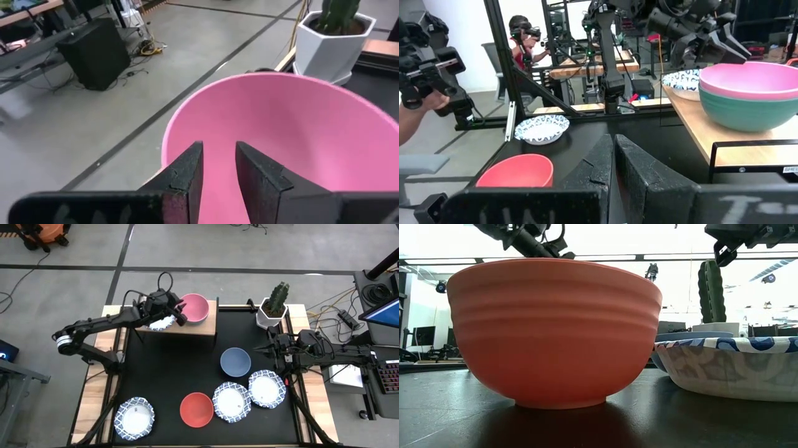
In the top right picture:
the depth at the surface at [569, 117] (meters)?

0.748

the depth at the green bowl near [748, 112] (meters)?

0.280

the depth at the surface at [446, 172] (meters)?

1.964

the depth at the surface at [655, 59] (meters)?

3.510

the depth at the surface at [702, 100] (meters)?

0.344

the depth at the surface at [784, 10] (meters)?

3.243

